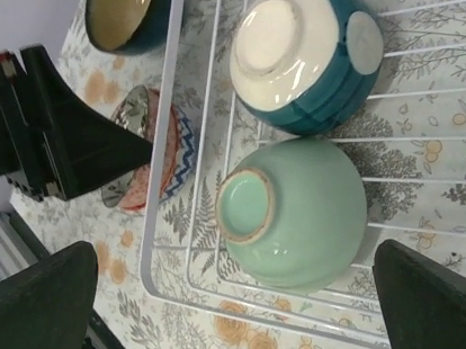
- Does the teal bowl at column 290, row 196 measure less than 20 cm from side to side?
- Yes
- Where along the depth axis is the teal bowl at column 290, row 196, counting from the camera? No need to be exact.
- Approximately 12 in
